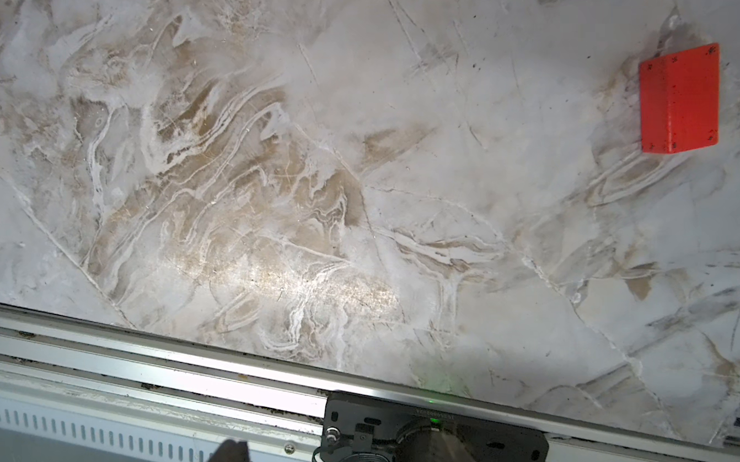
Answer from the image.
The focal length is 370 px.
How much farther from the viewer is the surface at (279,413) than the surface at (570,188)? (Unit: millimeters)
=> 59
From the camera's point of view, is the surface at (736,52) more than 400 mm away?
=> no
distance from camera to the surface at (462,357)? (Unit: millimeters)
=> 328
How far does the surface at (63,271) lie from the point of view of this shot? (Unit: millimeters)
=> 329
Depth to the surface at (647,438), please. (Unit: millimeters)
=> 337
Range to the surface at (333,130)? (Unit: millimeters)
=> 293
